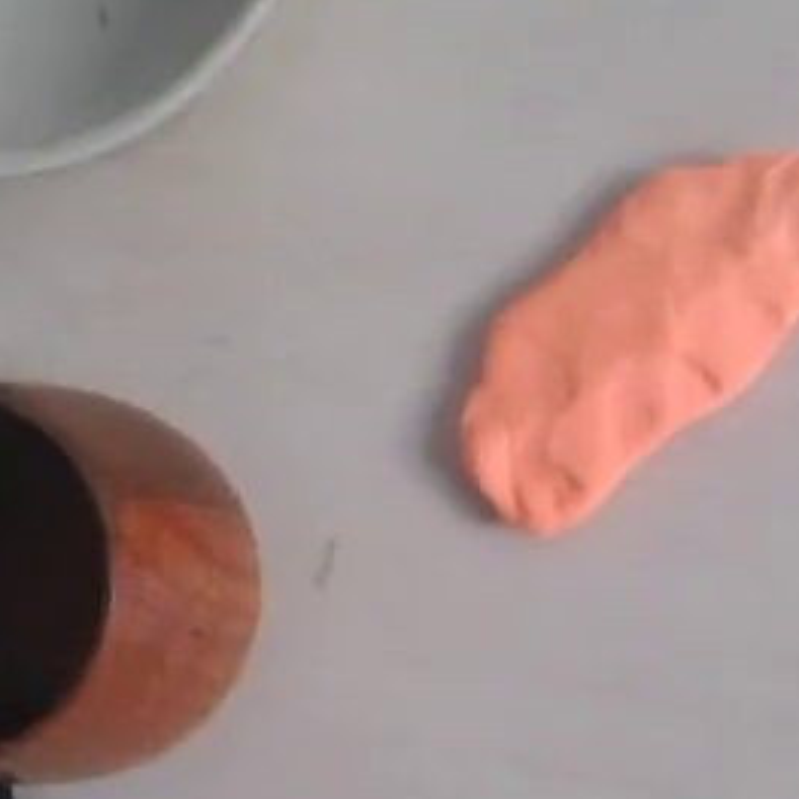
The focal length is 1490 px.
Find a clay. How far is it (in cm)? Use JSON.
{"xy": [682, 299], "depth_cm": 28.6}
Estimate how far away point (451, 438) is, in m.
0.309
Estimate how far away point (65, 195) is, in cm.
33.8
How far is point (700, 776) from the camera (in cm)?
29.2
